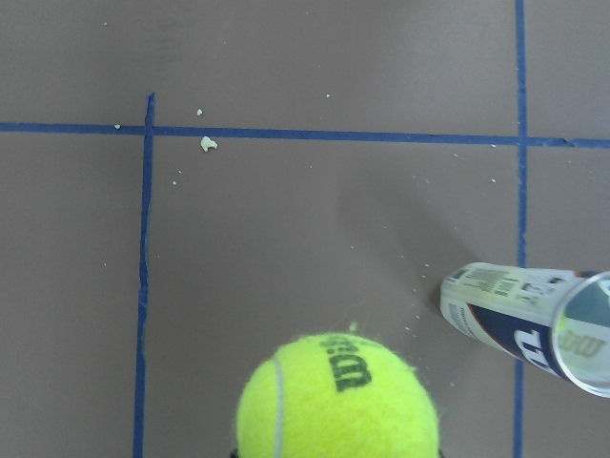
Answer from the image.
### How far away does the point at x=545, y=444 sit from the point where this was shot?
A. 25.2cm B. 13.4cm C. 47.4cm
C

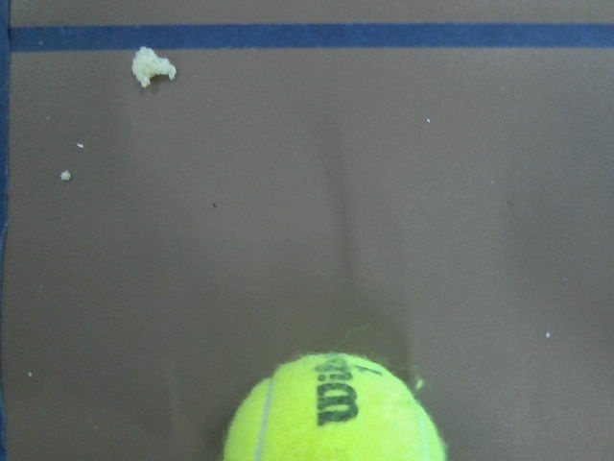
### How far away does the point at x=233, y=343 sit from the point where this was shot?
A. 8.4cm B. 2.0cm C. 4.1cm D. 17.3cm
D

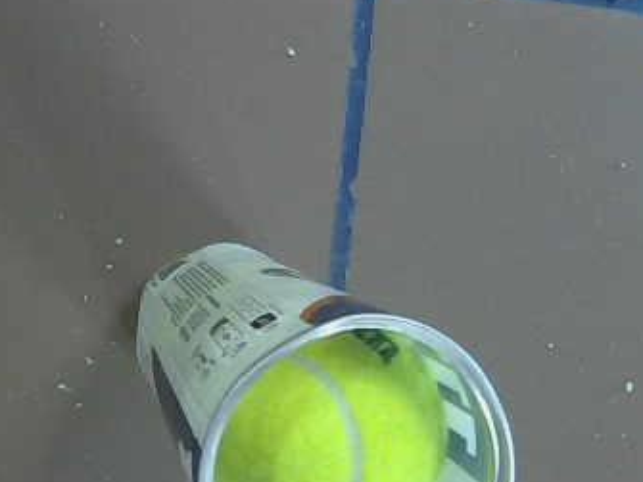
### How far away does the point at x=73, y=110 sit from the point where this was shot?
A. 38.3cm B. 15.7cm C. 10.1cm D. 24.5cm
A

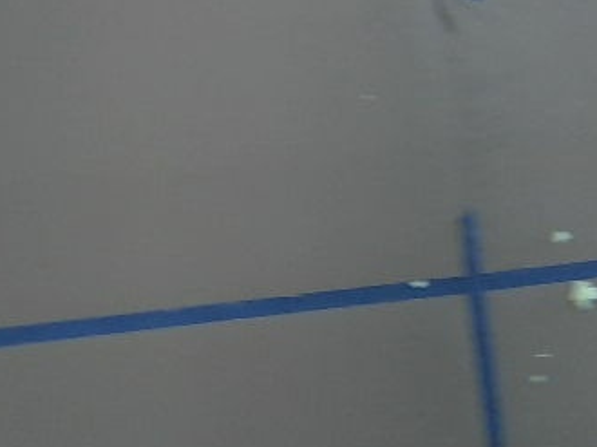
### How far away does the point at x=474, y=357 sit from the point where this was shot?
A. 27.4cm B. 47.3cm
B

